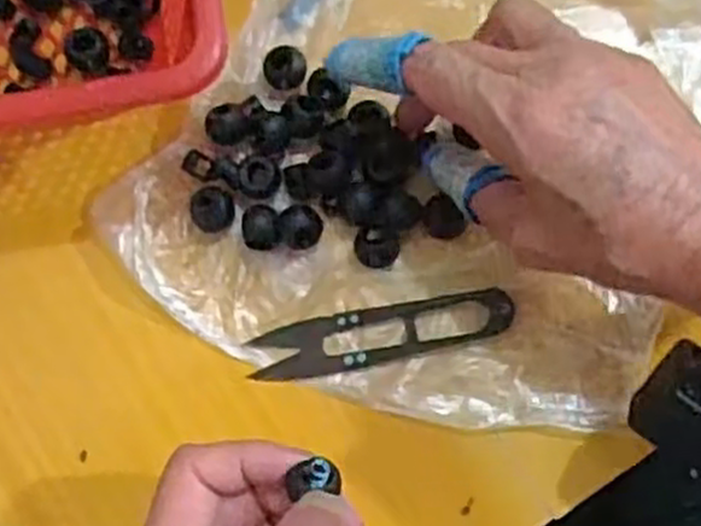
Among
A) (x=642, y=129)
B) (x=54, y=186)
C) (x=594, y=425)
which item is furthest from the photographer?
(x=54, y=186)

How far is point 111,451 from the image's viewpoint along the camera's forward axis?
0.351 metres

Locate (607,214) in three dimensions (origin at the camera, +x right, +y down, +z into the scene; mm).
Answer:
(78, -15, 273)

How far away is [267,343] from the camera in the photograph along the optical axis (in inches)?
13.99

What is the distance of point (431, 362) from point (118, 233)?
133 millimetres

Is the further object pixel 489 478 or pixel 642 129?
pixel 489 478

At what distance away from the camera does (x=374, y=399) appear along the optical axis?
347 mm

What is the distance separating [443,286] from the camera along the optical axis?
357 mm

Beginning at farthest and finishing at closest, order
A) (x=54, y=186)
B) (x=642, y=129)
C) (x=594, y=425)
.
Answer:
1. (x=54, y=186)
2. (x=594, y=425)
3. (x=642, y=129)

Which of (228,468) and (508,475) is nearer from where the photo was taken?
(228,468)

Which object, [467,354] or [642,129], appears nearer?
[642,129]

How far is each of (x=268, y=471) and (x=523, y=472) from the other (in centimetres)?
10.2

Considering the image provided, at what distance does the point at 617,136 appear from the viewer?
0.276 m

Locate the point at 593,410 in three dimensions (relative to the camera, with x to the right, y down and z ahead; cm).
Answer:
(9.1, 5.6, 33.8)

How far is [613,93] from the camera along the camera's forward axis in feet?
0.923

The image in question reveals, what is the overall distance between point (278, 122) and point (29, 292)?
12.0cm

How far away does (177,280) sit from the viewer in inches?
14.10

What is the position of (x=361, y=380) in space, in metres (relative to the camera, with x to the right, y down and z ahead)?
(0.004, 0.045, 0.349)

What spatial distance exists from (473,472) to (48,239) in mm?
192

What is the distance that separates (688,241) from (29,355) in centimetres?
24.9

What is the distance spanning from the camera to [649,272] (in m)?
0.274

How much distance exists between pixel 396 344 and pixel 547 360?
58mm

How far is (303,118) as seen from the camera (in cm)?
35.9
